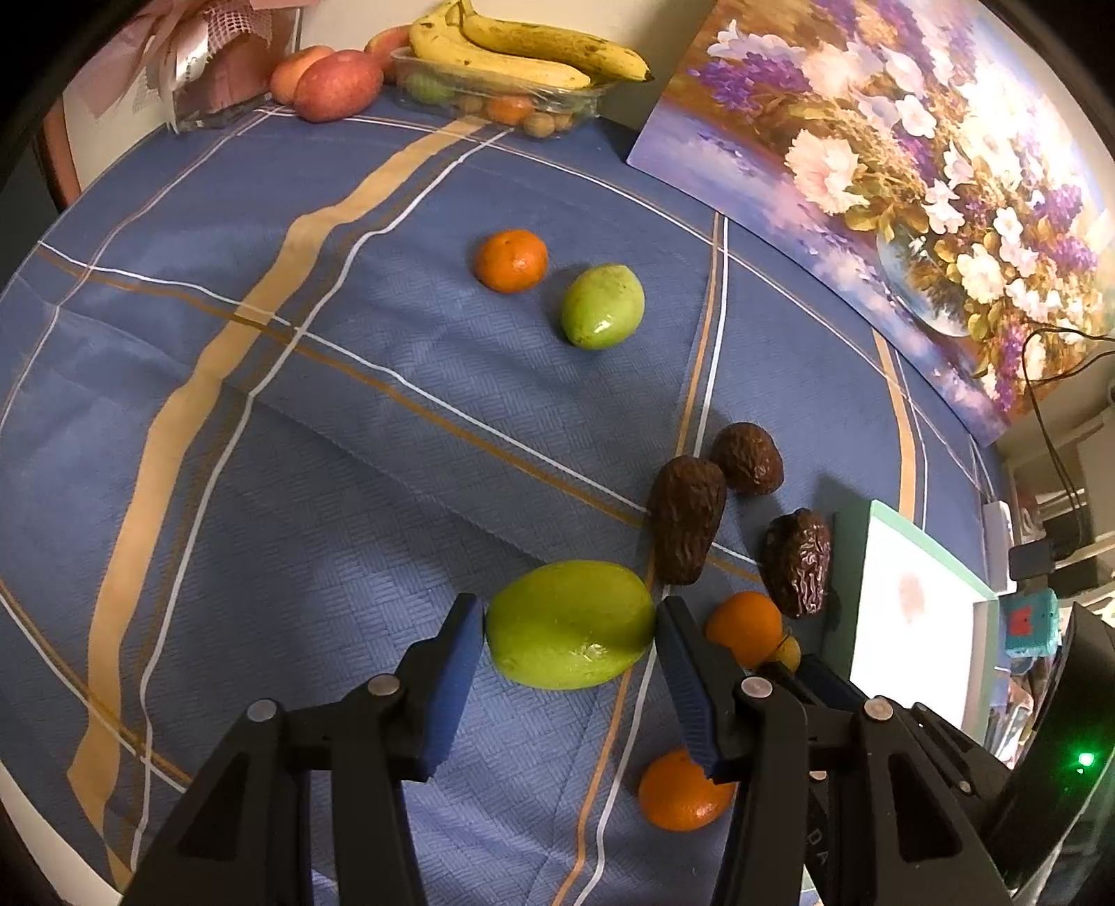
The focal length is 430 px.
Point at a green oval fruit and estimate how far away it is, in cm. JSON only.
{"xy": [571, 624], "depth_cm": 10.7}
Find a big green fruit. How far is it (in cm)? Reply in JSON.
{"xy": [601, 309], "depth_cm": 18.1}
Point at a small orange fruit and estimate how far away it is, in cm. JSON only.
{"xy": [679, 797], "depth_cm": 12.4}
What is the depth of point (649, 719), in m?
0.16
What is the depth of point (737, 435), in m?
0.19
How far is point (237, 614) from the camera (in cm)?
12.2
